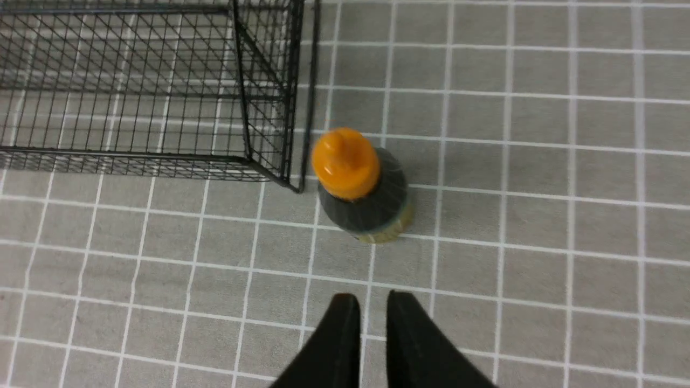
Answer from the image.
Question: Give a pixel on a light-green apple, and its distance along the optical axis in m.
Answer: There isn't a light-green apple in this view.

Question: Quick one: depth of the small bottle?
Answer: 0.238 m

